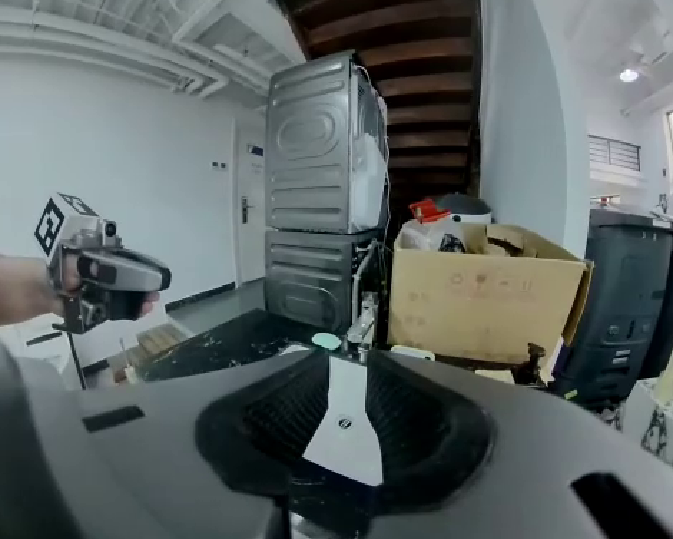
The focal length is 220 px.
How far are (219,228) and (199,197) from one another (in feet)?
1.436

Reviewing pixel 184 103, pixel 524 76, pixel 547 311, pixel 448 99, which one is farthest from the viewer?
pixel 184 103

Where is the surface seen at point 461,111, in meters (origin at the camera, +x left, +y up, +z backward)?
(-1.039, 1.310, -1.349)

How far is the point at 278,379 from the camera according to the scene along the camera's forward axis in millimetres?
75

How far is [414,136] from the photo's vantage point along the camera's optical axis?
70.05 inches

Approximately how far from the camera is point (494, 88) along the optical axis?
1.061 m

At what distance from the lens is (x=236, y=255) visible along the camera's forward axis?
2.665 meters

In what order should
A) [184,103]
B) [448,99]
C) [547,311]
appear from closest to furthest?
1. [547,311]
2. [448,99]
3. [184,103]

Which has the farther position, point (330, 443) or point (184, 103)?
point (184, 103)

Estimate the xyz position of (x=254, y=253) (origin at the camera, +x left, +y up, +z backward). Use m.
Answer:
(1.136, 0.215, -2.890)

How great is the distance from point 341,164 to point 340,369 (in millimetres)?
767

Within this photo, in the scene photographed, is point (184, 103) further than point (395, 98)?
Yes

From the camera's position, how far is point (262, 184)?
279.1cm

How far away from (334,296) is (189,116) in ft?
7.941

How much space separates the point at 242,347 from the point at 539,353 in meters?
0.754

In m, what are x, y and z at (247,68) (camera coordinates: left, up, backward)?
(0.882, 1.849, -1.456)

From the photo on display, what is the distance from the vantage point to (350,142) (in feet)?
2.646

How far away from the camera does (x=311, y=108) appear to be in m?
0.828

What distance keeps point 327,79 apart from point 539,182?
1.042m

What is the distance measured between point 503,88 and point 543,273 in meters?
1.402

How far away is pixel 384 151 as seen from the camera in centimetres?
109.2

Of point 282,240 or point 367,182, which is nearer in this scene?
point 367,182

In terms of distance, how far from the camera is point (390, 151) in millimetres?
2028
